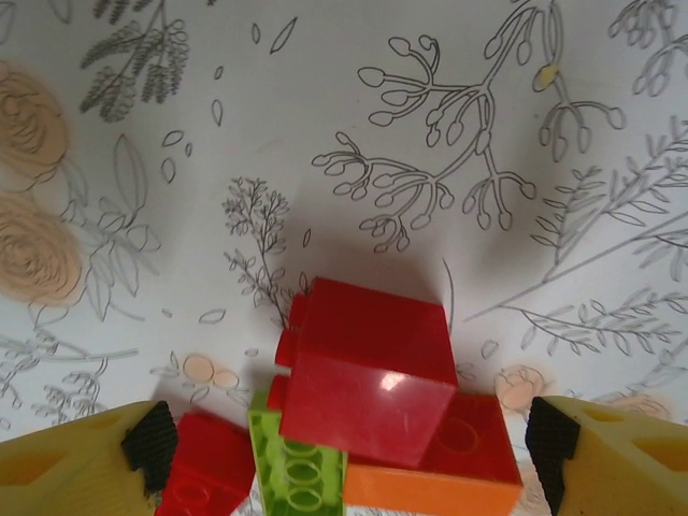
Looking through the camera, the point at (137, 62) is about 97 millimeters away.
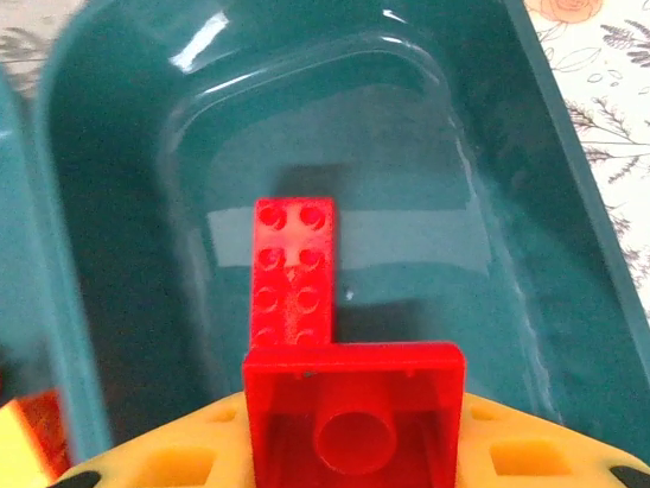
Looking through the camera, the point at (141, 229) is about 185 millimeters away.
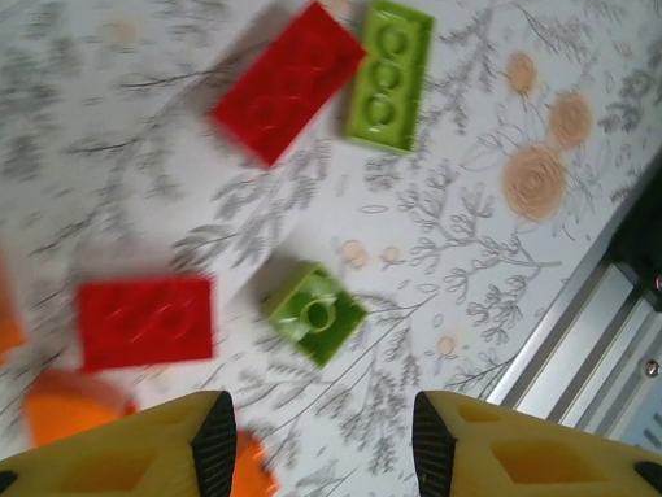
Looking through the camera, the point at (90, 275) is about 196 millimeters away.
